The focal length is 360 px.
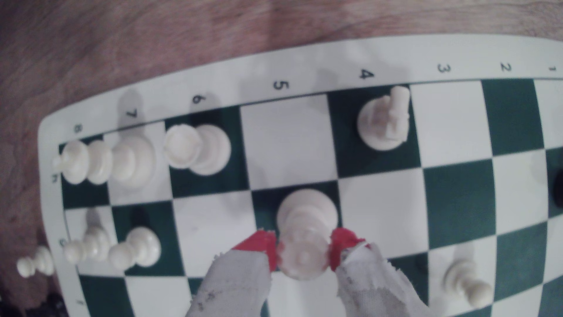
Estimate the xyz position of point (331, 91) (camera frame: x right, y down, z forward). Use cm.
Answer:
(1.5, -3.2, 15.2)

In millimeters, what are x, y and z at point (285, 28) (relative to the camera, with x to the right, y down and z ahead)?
(-5, -62, 153)

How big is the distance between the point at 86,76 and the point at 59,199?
0.07m

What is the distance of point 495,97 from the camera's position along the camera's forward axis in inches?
5.76

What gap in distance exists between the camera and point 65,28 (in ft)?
0.53

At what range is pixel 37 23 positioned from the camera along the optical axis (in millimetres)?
165

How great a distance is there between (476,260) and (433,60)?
0.316 feet

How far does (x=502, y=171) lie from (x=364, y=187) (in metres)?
0.07

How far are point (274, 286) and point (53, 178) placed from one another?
13.9 cm

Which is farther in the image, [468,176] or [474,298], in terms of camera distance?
[468,176]

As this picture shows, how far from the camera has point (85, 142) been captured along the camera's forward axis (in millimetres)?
161

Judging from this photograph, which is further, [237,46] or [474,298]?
[237,46]

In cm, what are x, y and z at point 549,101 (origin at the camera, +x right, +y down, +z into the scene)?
(13.6, -3.5, 14.3)

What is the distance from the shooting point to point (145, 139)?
6.24 inches

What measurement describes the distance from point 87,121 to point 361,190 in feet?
0.47

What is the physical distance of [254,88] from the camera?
0.507ft

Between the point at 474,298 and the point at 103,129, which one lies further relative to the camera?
the point at 103,129

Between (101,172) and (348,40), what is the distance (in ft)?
0.39

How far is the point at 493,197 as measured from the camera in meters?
0.15

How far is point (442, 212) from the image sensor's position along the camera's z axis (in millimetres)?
149

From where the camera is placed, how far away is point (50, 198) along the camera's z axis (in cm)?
16.3
